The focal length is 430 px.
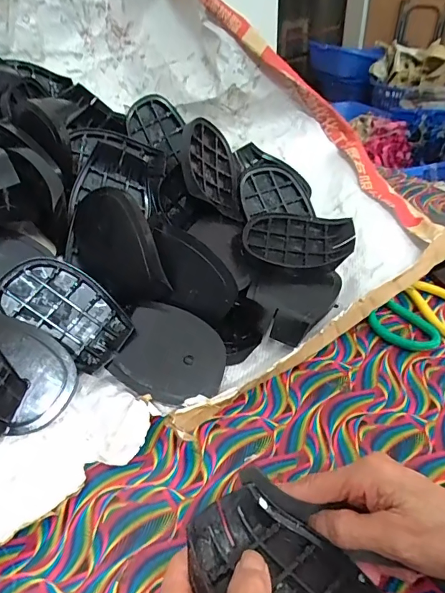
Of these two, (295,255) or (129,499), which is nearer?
(129,499)

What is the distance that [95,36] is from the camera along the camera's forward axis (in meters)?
0.686

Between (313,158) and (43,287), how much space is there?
17.17 inches

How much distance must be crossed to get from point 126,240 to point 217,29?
367 millimetres

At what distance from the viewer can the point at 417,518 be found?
0.812 ft

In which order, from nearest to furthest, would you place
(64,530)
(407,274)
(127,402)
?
(64,530) → (127,402) → (407,274)

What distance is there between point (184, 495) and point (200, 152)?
1.260ft

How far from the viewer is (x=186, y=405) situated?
1.247 ft

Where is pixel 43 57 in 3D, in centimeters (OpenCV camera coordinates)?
(-27.2, -36.3, 65.3)

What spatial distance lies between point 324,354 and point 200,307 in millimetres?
136

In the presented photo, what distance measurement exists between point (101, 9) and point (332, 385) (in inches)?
26.29

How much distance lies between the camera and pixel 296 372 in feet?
1.391

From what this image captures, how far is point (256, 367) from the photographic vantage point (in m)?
0.430

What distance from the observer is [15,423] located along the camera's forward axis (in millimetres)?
358

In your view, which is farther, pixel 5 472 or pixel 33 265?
pixel 33 265

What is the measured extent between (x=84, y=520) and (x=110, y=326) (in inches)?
6.76

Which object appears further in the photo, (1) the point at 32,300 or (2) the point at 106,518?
(1) the point at 32,300

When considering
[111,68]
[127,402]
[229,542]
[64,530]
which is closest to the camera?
[229,542]

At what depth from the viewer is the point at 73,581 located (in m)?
0.297

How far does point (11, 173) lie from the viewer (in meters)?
0.406

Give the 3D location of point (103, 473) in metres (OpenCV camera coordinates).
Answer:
(-0.098, 0.145, 0.353)

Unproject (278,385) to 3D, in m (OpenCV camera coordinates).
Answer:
(0.054, 0.085, 0.413)

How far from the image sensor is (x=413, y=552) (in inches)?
9.62
